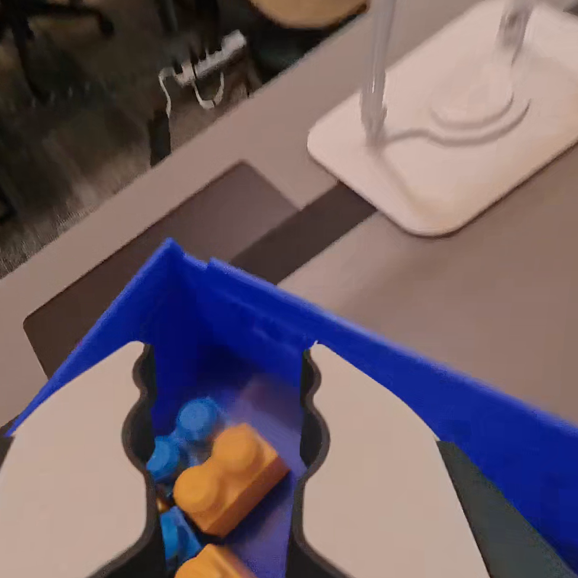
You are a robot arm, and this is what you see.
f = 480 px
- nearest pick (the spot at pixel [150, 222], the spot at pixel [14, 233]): The spot at pixel [150, 222].
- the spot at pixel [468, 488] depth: 8 cm.
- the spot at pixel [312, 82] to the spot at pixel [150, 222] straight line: 20 cm.
